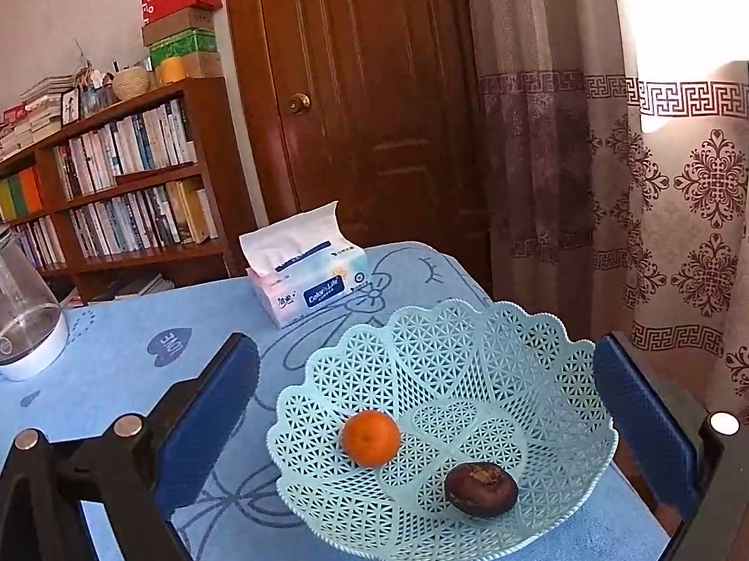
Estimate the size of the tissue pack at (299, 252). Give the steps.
Actual size ~ 10.6 cm
Endpoints: (283, 220), (325, 304)
Size in pixels = sqrt((325 - 283)**2 + (304 - 220)**2) = 94 px
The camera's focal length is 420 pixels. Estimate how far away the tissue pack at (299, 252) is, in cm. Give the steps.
Depth = focal length * actual size / size in pixels = 420 * 10.6 / 94 = 47.4 cm
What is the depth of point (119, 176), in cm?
119.6
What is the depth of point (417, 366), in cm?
32.3
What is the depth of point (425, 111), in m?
1.330
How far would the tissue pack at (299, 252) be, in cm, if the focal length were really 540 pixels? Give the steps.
Depth = focal length * actual size / size in pixels = 540 * 10.6 / 94 = 60.9 cm
